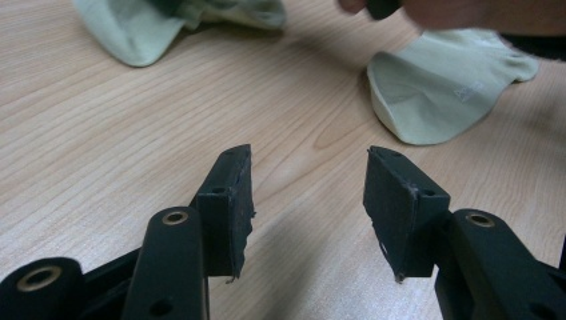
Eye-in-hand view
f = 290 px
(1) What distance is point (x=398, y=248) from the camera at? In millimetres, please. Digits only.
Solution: 78
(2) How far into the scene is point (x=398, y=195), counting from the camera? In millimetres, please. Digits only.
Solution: 78
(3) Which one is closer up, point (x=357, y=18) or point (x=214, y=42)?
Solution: point (x=214, y=42)
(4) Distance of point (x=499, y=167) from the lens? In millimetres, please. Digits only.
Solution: 171
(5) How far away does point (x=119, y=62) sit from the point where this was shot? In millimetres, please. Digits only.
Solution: 170
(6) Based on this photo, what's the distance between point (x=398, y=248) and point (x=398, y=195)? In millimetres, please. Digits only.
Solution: 15
